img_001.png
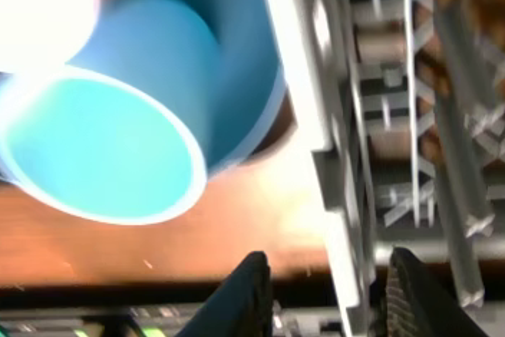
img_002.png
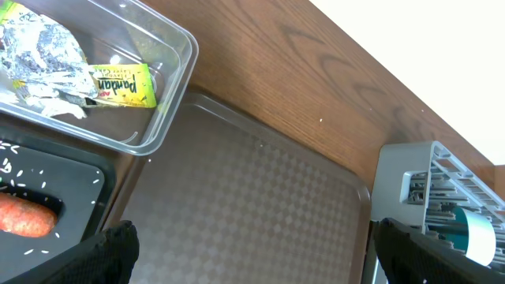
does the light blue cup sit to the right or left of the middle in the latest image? right
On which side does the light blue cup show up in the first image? left
